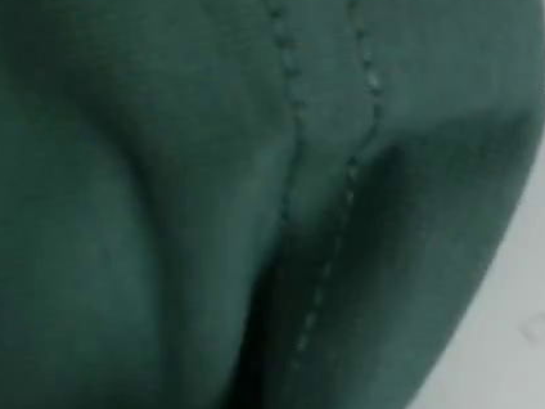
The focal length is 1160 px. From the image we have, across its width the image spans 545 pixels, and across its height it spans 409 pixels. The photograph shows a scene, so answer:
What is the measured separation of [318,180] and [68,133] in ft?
0.08

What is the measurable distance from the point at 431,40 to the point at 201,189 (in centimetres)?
2.6

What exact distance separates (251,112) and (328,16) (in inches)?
0.46

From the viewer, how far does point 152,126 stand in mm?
114

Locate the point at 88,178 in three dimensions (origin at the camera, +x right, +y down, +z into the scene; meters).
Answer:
(-0.018, -0.003, 0.116)

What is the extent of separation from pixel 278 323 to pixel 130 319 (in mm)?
16

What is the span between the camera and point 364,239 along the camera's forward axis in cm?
11.3

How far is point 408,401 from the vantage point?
117mm

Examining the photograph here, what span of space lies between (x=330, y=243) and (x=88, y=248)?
2.5 centimetres

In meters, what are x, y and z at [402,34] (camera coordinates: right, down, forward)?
(0.012, -0.016, 0.111)

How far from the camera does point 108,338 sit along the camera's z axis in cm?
12.0

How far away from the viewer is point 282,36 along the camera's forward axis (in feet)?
0.36

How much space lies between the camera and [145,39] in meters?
0.11

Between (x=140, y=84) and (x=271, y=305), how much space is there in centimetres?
2.5

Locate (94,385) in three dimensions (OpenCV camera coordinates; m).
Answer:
(-0.019, 0.019, 0.121)

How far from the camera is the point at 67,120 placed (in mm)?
115

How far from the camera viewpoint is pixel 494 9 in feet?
0.36

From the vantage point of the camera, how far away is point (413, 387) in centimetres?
11.7
